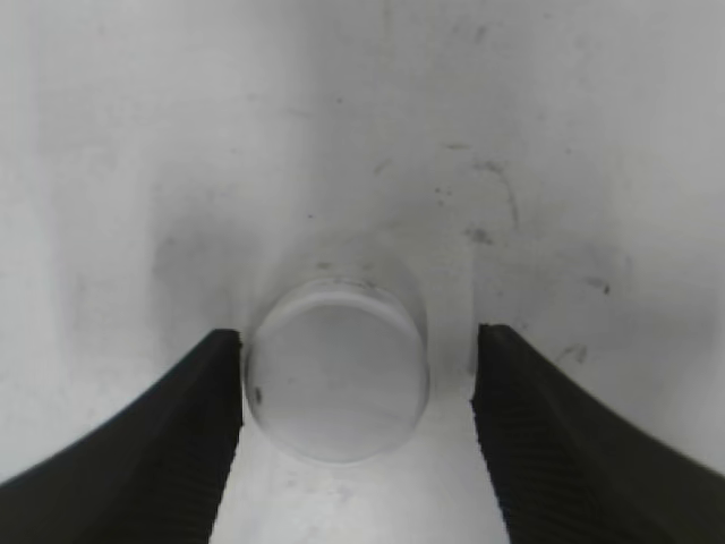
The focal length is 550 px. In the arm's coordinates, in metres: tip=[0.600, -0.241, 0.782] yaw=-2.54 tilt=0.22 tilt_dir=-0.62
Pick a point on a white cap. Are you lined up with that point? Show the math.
White cap: pixel (337, 370)
Spot straight below the gripper: (359, 368)
Error right in the picture ≈ -0.004 m
Error up in the picture ≈ 0.004 m
Picture right, in the arm's axes = (cos(yaw), sin(yaw)) = (cos(-2.54), sin(-2.54)) = (-0.824, -0.566)
Picture up, in the arm's axes = (-sin(yaw), cos(yaw)) = (0.566, -0.824)
Move = error right * picture right + error up * picture up = -0.004 * (-0.824, -0.566) + 0.004 * (0.566, -0.824) = (0.006, -0.001) m
Goal = tip + move = (0.600, -0.241) + (0.006, -0.001) = (0.606, -0.242) m
Distance to move = sqrt(0.006^2 + (-0.001)^2) = 0.006 m
Lined up (within 0.02 m)? 0.006 < 0.02, so yes
